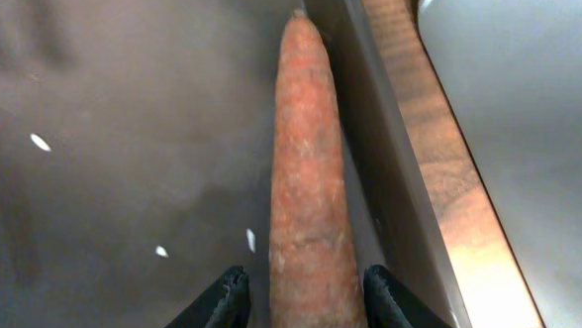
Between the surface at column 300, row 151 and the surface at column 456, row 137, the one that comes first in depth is the surface at column 300, row 151.
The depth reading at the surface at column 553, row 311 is 4 in.
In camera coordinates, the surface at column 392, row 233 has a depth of 4 in.
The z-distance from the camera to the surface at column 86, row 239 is 4 in.
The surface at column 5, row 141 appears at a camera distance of 4 in.
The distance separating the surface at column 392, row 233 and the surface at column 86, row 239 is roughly 4 in.
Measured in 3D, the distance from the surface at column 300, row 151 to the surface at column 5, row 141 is 4 in.
